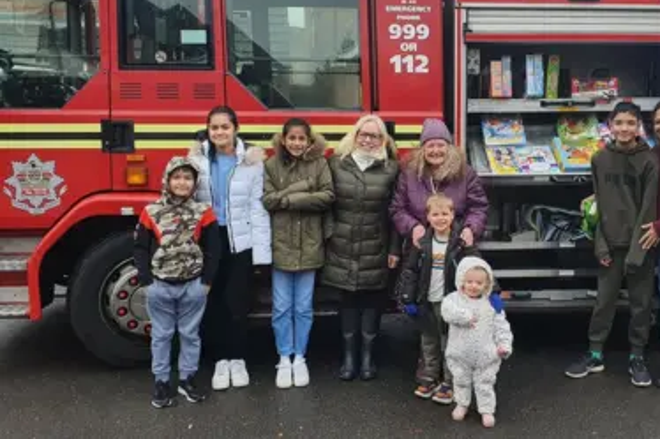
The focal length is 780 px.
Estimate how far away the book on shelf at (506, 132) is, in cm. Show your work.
Opposite edges: (481, 131), (524, 130)
True size ≈ 28.5 cm
Size in pixels = √((524 − 481)² + (131 − 130)²) = 43 px
Distance = focal length × true size / size in pixels = 780 × 28.5 / 43 = 517.0 cm
